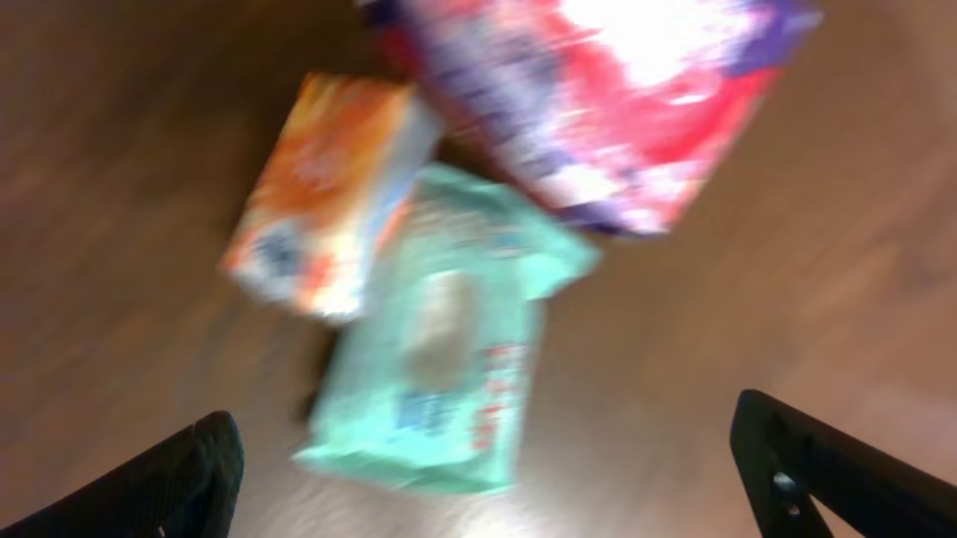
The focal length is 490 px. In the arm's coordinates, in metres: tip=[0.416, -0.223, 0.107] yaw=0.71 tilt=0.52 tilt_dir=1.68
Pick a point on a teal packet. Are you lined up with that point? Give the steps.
Teal packet: at (420, 410)
Where the gripper would land: (405, 363)
Error right in the picture: about 0.005 m
Error up in the picture: about -0.017 m
Picture right, in the arm's axes = (cos(yaw), sin(yaw)) = (cos(0.71), sin(0.71)) = (0.758, 0.652)
Picture up, in the arm's axes = (-sin(yaw), cos(yaw)) = (-0.652, 0.758)
Move = error right * picture right + error up * picture up = 0.005 * (0.758, 0.652) + (-0.017) * (-0.652, 0.758) = (0.015, -0.010) m
New position = tip + move = (0.416, -0.223) + (0.015, -0.010) = (0.431, -0.233) m
Length of the move = sqrt(0.015^2 + (-0.010)^2) = 0.018 m
Lined up (within 0.02 m)? 0.018 < 0.02, so yes
